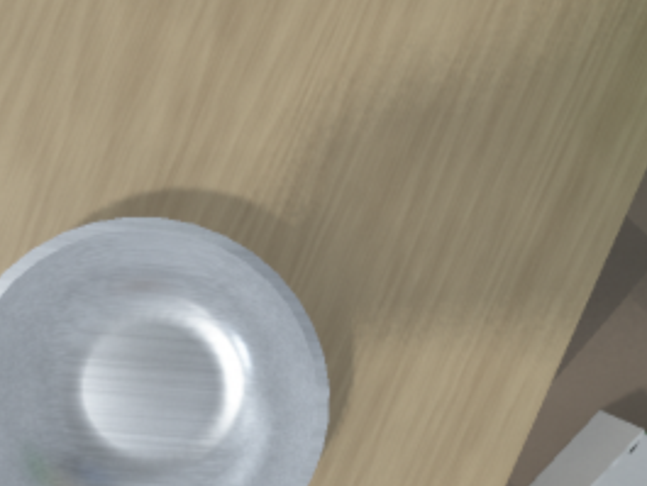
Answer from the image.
How far off is the bowl near (140, 401) from whoever took this picture? Give it in inches.
about 8.8 inches
At what distance from the camera does the spot at pixel (533, 360) appear? Give it in inches.
about 9.7 inches
Could you estimate how far the spot at pixel (189, 181) is from the camera? Give it in inches.
about 9.0 inches
Camera distance of the spot at pixel (386, 74)? Give it in inches.
about 9.4 inches
How much distance separates the camera from the spot at pixel (133, 240)? Give it in inches.
about 8.2 inches
How far from the camera would you say the spot at pixel (172, 167) is? Give it in inches.
about 9.0 inches
